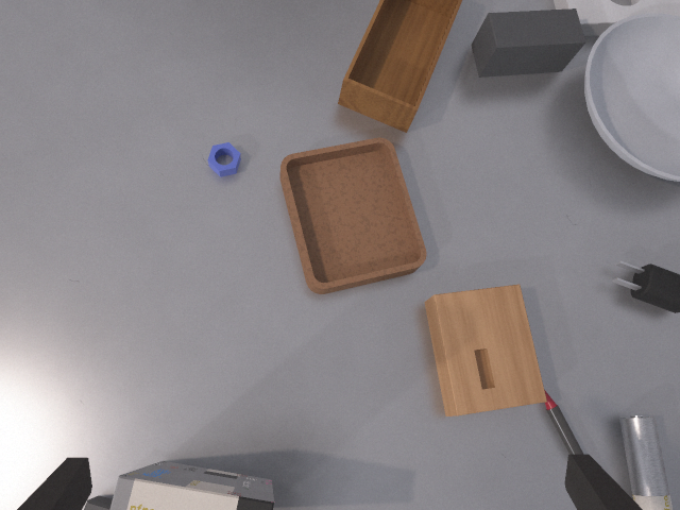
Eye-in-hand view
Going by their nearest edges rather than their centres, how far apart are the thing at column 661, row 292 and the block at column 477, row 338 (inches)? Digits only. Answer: 2.9
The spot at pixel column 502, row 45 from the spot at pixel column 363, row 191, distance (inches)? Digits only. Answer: 5.6
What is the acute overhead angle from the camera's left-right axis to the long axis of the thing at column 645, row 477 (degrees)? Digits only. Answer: 87
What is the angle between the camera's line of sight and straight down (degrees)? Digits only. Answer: 17
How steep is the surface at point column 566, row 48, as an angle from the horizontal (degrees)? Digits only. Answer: 88
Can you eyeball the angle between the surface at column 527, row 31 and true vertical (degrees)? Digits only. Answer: 90
